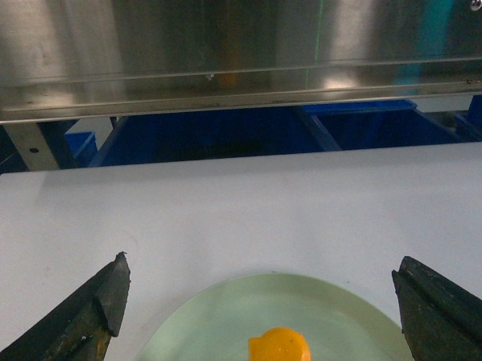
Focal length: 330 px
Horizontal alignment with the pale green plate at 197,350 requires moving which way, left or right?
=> Left, that's it.
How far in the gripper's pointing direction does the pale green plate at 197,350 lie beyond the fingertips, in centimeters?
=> Approx. 5.2 centimeters.
